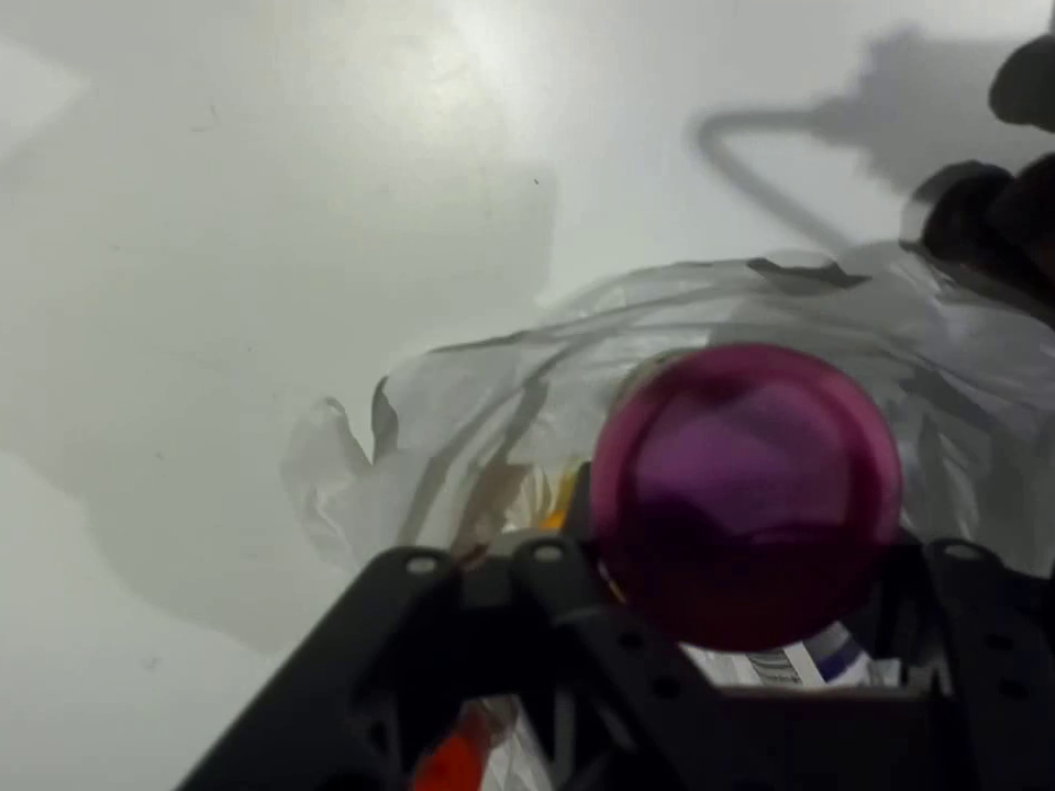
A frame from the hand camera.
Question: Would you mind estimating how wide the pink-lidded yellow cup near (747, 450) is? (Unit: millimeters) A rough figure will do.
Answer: 51 mm.

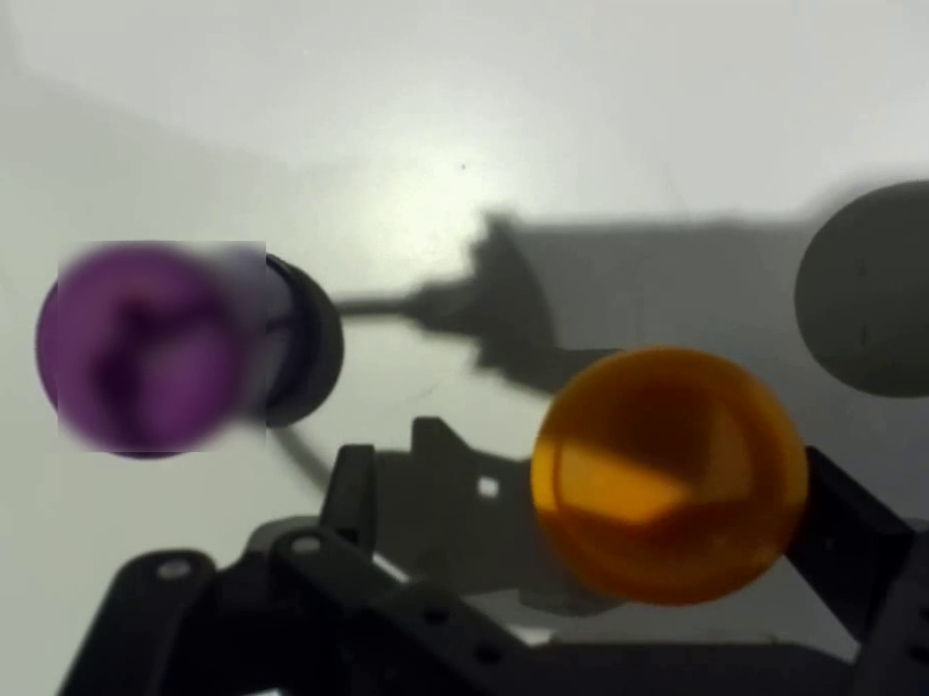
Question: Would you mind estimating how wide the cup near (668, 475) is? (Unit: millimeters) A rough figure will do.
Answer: 52 mm.

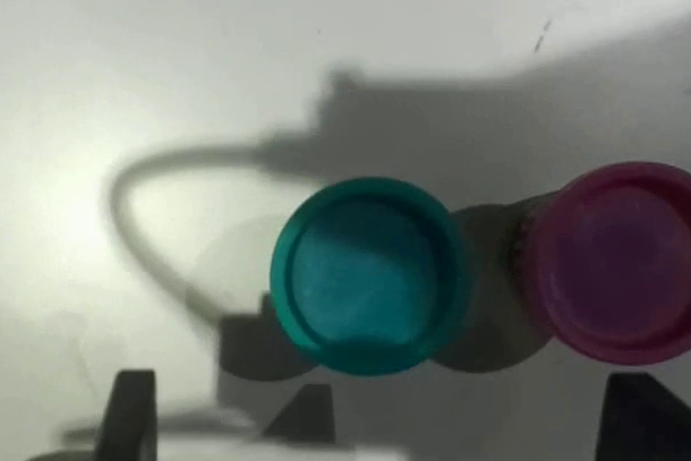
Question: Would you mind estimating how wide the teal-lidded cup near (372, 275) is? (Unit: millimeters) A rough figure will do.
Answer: 51 mm.

